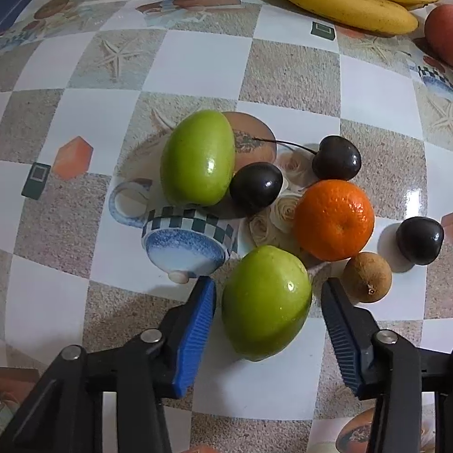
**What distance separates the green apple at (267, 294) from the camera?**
10.7 cm.

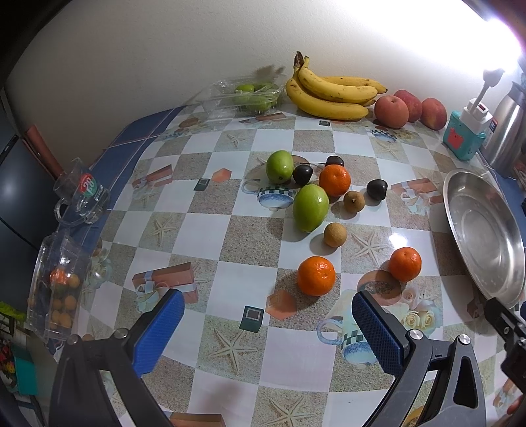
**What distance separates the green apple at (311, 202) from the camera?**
20.5 cm.

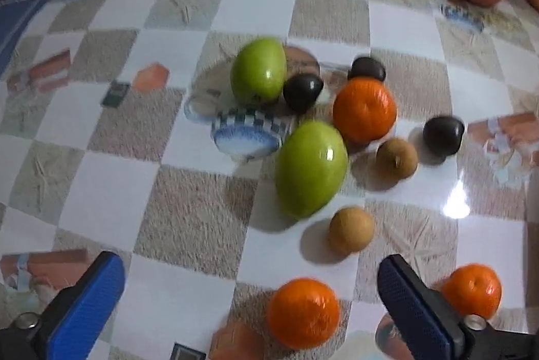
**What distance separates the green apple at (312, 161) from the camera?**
15.9 cm.

